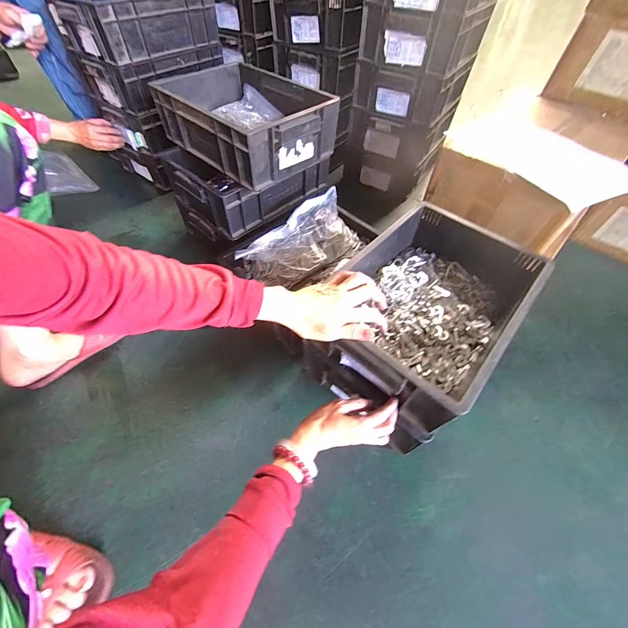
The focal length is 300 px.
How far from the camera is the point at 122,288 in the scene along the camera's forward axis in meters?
0.290

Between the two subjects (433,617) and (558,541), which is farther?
(558,541)

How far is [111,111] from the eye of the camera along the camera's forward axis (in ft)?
2.845

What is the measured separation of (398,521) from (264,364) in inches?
13.69

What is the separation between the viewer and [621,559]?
0.457m

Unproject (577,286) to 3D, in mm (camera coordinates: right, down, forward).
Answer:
(684, -74, 792)

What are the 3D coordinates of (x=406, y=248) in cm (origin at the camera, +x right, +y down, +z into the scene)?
(19.4, -13.9, 63.3)

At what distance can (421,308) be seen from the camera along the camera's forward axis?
0.531 meters

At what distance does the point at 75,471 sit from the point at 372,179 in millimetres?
1085

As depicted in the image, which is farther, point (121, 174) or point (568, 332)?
point (121, 174)

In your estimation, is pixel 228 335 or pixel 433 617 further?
pixel 228 335

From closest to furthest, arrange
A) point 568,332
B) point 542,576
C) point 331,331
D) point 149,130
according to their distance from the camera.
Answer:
point 331,331 → point 542,576 → point 568,332 → point 149,130

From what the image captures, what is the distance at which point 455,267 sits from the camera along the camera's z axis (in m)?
0.592

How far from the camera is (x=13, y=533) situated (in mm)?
221

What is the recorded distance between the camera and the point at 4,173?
0.360 metres

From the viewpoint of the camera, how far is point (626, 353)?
2.244 ft

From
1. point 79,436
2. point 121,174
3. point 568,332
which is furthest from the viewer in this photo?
point 121,174

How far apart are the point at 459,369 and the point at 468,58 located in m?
0.930

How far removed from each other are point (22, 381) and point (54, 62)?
3.259ft

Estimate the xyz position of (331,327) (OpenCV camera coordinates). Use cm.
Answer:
(2.1, 1.7, 38.0)

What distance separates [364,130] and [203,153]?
22.30 inches

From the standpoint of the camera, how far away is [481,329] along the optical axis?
0.517m

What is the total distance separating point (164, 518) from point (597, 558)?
64.5cm
